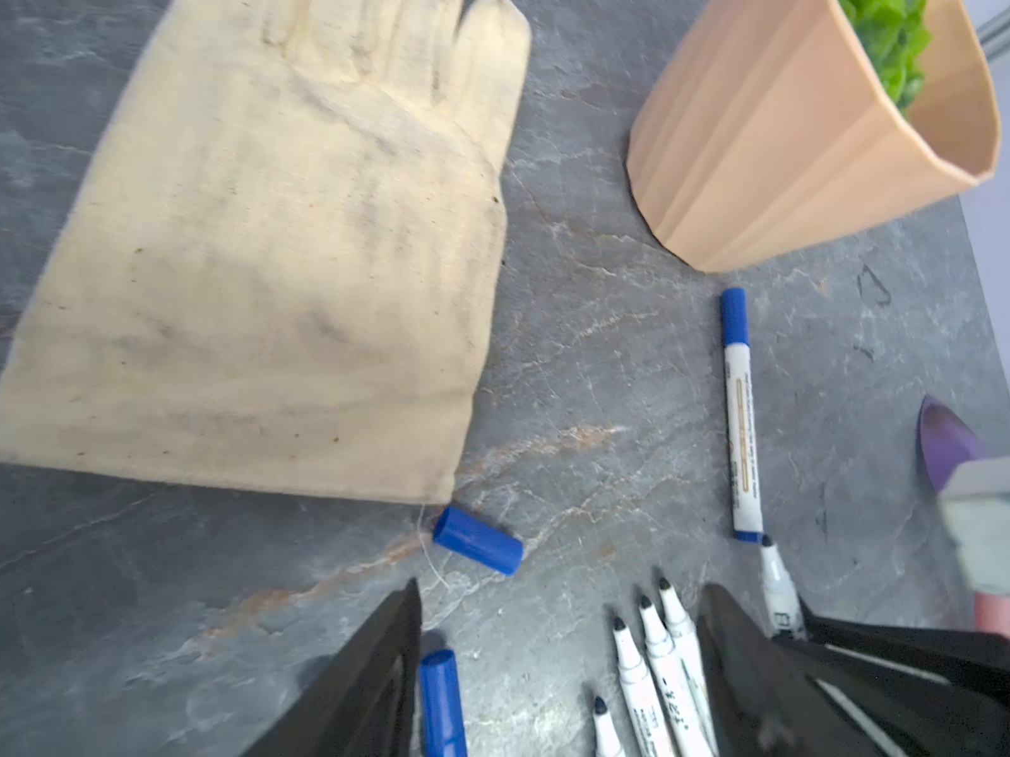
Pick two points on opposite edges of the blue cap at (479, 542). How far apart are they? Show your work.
Physical span ~ 3.6 cm
Opposite edges: (437, 521), (520, 562)
Span in the image = sqrt((520 - 437)**2 + (562 - 521)**2) = 93 px
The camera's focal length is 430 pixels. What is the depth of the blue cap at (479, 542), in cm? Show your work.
Distance from the camera = focal length * physical span / span in the image = 430 * 3.6 / 93 = 16.6 cm
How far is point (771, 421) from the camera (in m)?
0.268
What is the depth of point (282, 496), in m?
0.147
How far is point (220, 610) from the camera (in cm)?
13.4
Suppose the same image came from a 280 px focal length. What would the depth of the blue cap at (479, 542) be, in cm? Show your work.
Distance from the camera = focal length * physical span / span in the image = 280 * 3.6 / 93 = 10.8 cm
